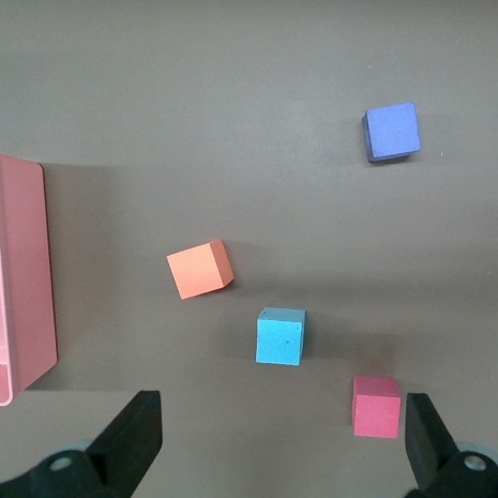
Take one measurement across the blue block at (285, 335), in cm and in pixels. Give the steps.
Physical size ≈ 5.9 cm
Edges: (257, 334), (302, 337)
Size in the image = √((302 − 257)² + (337 − 334)²) = 45 px
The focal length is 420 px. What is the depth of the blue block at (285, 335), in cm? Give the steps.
Depth = focal length × physical size / size in the image = 420 × 5.9 / 45 = 55.1 cm
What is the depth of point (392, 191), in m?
0.57
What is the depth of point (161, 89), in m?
0.57
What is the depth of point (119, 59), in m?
0.56
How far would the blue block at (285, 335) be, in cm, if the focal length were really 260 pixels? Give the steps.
Depth = focal length × physical size / size in the image = 260 × 5.9 / 45 = 34.1 cm
